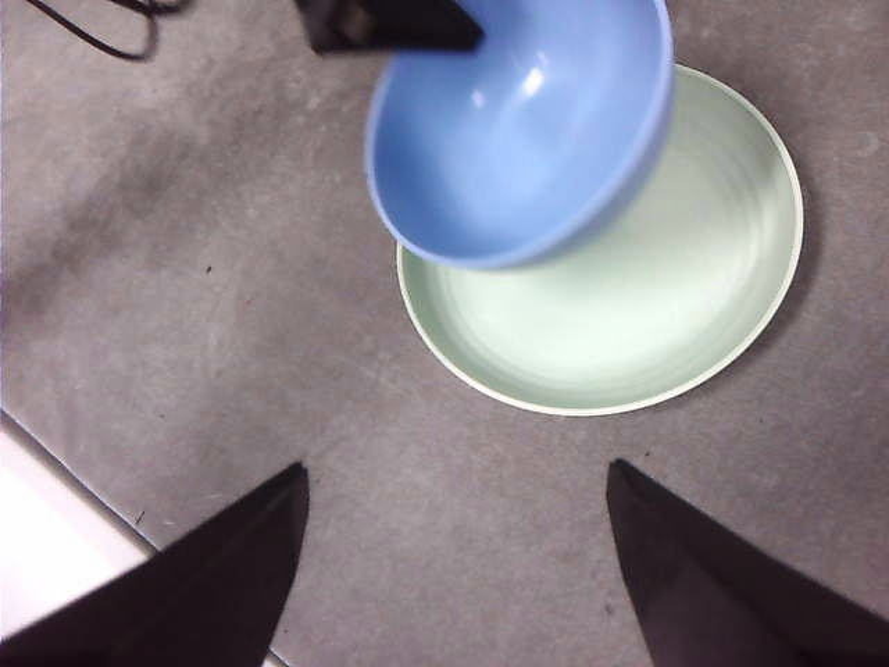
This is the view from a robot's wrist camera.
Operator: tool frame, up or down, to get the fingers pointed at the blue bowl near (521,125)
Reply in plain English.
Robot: Shift up.
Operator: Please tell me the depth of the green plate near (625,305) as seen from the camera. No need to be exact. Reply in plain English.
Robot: Roughly 32 centimetres from the viewpoint.
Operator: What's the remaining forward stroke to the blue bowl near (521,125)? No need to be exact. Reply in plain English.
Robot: Roughly 19 centimetres ahead of the tips.
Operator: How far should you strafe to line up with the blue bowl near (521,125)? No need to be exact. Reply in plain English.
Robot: That's 3 centimetres right.
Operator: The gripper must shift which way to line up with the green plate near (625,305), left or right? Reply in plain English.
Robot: Right.
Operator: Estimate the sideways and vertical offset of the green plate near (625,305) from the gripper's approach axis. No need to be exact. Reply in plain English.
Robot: Go 9 centimetres right and 3 centimetres down.
